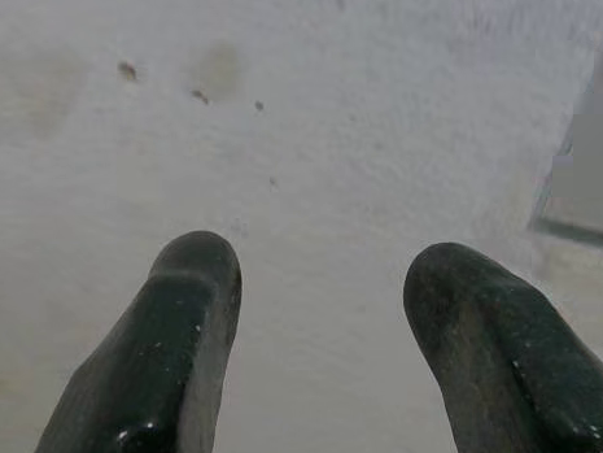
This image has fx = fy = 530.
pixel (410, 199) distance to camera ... 24.5 centimetres
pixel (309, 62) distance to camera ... 22.7 centimetres
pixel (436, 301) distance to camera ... 9.1 centimetres
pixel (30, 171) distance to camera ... 27.5 centimetres
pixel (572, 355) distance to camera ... 6.6 centimetres
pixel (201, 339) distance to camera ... 6.8 centimetres
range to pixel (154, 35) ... 23.4 centimetres
